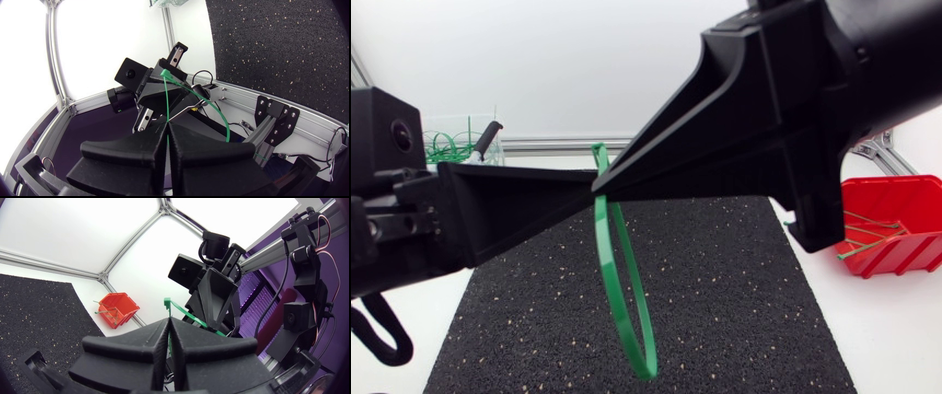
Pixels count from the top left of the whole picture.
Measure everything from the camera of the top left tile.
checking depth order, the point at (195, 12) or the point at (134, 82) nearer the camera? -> the point at (134, 82)
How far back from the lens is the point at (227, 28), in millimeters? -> 373 mm
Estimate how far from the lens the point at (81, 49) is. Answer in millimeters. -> 557 mm
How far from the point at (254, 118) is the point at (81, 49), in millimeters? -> 925 mm
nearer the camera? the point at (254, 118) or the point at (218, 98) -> the point at (254, 118)
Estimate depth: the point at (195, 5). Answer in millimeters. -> 476 mm
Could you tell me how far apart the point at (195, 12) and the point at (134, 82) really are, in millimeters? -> 504 mm
